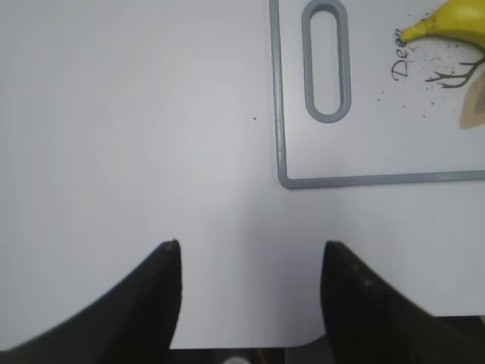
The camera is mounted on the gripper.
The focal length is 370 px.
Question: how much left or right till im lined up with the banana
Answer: Right: 16.9 cm

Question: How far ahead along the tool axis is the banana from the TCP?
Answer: ~22.5 cm

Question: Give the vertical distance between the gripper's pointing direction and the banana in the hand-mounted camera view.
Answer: Up: 8.1 cm

